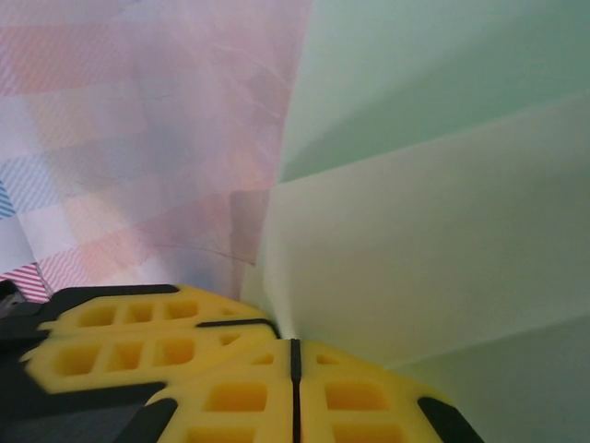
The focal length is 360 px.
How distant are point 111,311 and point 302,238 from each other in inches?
2.62

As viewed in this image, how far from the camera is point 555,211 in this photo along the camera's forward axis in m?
0.050

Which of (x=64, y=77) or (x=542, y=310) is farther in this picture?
(x=64, y=77)

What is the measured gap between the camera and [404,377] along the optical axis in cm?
6.9

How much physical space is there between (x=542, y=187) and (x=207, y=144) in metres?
0.083

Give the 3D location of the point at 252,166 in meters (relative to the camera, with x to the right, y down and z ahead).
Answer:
(-0.010, -0.015, 0.095)

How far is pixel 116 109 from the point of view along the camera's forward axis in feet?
0.466

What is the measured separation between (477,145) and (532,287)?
0.024 metres

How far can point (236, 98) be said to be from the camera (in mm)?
89

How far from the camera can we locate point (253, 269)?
112 mm

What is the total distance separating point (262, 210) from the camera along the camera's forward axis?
3.88 inches

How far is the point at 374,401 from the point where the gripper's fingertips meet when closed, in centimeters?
2.9

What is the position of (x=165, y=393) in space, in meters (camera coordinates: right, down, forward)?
(-0.023, 0.031, 0.065)

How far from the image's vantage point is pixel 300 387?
67mm

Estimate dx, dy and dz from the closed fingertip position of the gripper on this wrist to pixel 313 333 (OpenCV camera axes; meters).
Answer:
(0.005, -0.006, 0.002)

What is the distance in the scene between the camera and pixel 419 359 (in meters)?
0.075

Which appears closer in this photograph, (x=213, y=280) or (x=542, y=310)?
(x=542, y=310)

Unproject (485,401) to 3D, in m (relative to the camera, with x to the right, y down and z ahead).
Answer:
(0.038, 0.035, 0.070)

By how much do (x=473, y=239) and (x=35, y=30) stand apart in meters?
0.215

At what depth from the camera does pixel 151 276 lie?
0.614 ft

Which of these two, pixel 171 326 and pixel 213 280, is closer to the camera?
pixel 171 326

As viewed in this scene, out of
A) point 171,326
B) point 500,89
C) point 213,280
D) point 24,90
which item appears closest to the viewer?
point 500,89

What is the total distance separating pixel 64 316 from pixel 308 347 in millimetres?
73

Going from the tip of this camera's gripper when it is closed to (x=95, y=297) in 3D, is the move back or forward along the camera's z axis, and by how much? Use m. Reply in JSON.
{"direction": "forward", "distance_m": 0.022}

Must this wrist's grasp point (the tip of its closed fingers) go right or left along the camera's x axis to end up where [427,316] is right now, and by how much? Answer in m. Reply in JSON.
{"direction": "right", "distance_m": 0.025}

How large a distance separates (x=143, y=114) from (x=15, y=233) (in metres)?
0.563

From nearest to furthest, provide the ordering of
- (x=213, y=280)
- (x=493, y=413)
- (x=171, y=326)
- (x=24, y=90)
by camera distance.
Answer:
(x=493, y=413), (x=171, y=326), (x=213, y=280), (x=24, y=90)
